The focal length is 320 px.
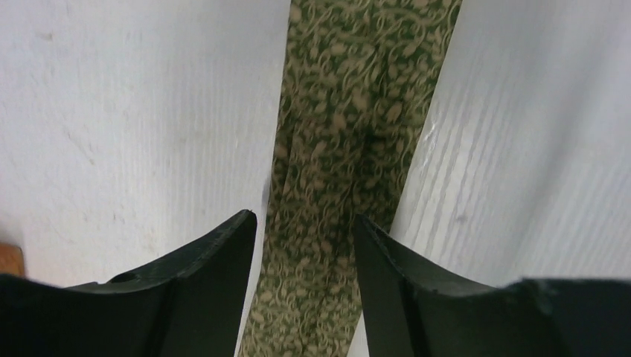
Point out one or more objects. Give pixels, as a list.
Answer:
- tie (343, 111)

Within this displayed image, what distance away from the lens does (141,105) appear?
0.159 meters

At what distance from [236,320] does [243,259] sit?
0.074ft

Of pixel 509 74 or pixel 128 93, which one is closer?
pixel 509 74

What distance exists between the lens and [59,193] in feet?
0.607

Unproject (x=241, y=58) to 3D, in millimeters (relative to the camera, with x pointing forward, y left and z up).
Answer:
(143, 32, 56)

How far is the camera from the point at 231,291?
4.33 inches

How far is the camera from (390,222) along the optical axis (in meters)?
0.153

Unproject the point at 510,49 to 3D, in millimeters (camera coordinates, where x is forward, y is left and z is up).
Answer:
(124, -77, 52)

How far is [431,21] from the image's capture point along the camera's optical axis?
12.1cm

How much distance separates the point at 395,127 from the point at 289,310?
0.106m

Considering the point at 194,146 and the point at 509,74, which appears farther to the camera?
the point at 194,146

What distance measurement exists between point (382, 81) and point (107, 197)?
0.526 ft

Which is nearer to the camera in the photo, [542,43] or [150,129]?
[542,43]

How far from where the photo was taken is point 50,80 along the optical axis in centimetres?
16.4

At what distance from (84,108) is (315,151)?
126mm

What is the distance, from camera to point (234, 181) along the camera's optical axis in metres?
0.162

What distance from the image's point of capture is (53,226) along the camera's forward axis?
193mm
